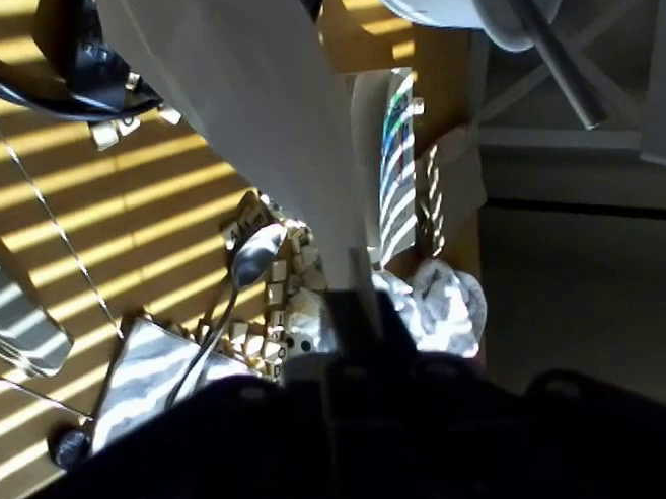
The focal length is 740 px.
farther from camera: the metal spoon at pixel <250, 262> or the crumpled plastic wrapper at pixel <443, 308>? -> The crumpled plastic wrapper
